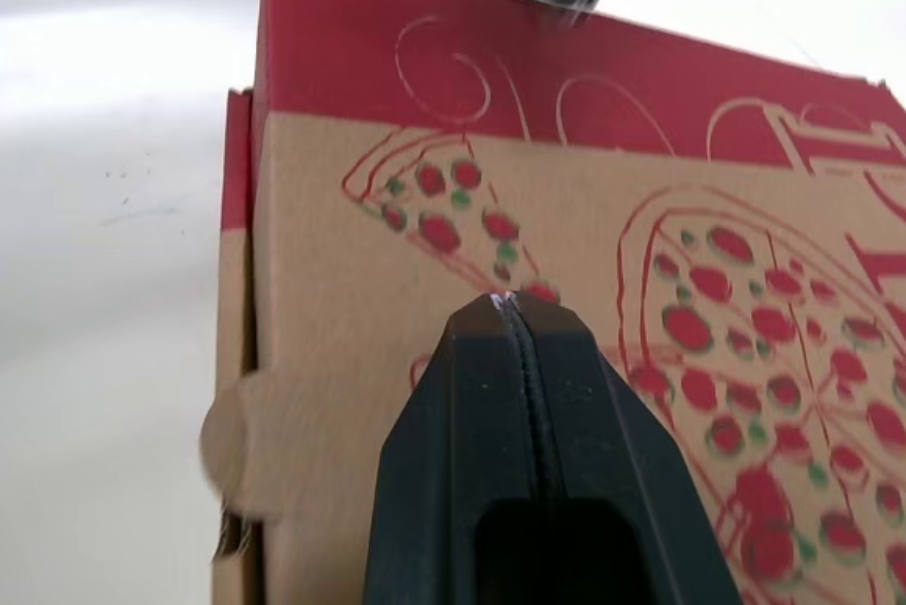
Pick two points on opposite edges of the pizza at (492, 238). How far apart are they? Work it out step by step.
Real size ~ 4.4 cm
Edge pixels: (378, 143), (558, 293)
Apparent size = sqrt((558 - 378)**2 + (293 - 143)**2) = 234 px
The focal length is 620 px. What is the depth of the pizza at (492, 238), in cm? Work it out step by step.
Distance from the camera = focal length * real size / apparent size = 620 * 4.4 / 234 = 11.7 cm
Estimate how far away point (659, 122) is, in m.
0.153
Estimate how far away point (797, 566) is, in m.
0.102
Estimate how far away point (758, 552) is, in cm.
10.1
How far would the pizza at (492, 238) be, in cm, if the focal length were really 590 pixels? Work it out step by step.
Distance from the camera = focal length * real size / apparent size = 590 * 4.4 / 234 = 11.1 cm
